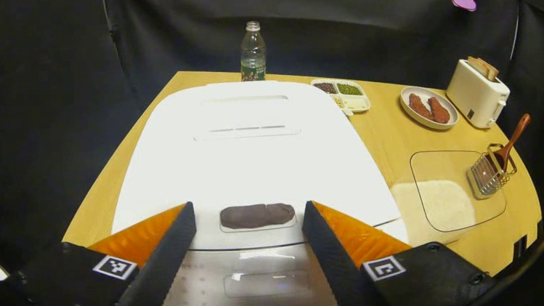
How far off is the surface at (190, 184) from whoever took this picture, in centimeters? Around 18.3cm.
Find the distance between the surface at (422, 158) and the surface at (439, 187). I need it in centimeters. It's about 9.2cm.
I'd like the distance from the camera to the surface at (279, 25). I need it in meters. It's 0.602m away.
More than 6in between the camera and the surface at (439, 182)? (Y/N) Y
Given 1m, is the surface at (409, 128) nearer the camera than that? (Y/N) Y
